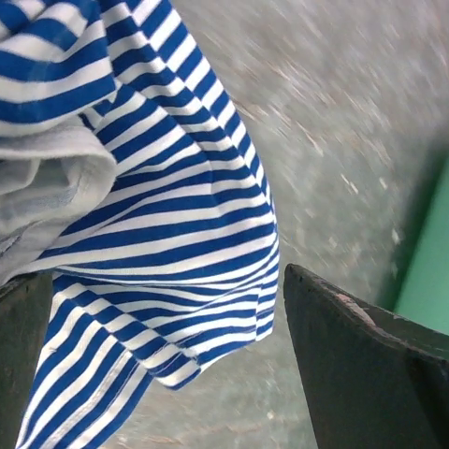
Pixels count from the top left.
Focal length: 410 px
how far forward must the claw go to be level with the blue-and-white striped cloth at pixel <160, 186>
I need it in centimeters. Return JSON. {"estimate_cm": 3.2}
